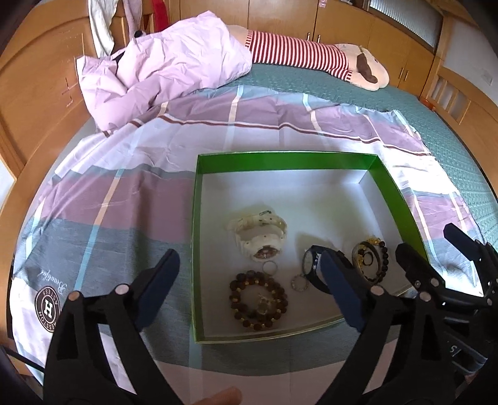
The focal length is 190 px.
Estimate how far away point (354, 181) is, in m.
0.304
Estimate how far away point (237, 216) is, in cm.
26.4
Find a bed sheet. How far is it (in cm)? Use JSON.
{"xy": [381, 102], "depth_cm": 63.2}
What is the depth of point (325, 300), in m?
0.199
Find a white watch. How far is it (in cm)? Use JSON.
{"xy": [261, 248], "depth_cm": 20.1}
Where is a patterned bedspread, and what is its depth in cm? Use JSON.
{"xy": [115, 204], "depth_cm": 26.2}
